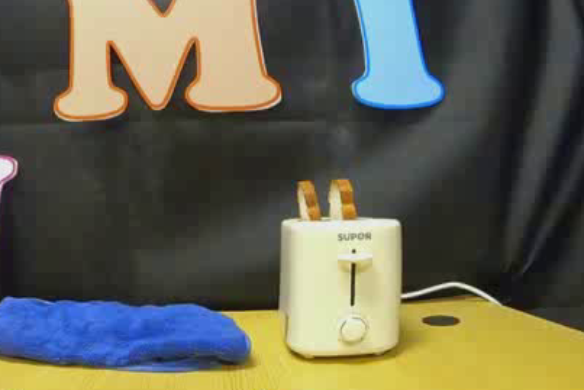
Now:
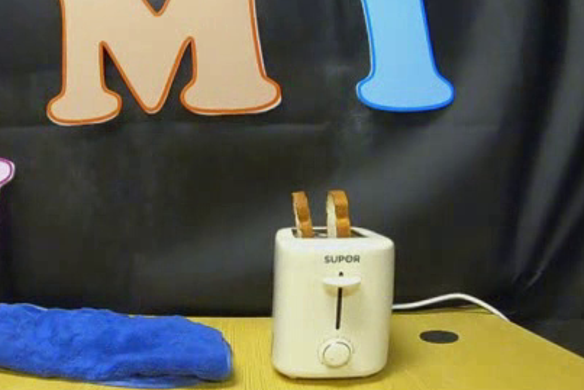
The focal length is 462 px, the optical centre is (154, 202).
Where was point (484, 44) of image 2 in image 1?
[471, 45]
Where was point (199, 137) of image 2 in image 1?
[202, 133]
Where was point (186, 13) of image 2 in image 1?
[190, 14]
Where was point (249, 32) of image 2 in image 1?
[251, 33]
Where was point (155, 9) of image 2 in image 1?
[161, 10]
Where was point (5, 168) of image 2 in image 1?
[7, 165]
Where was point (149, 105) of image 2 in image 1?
[155, 102]
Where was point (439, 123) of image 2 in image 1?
[430, 120]
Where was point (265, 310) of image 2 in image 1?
[268, 301]
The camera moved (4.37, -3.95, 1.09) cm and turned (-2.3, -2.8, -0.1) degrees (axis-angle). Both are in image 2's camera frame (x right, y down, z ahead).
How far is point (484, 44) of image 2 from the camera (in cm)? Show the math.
In image 1: (471, 45)
Lens distortion: too large to triangulate
Depth ≈ 57.0 cm
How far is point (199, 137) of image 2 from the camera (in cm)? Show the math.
In image 1: (202, 133)
Lens distortion: too large to triangulate
Depth ≈ 69.7 cm
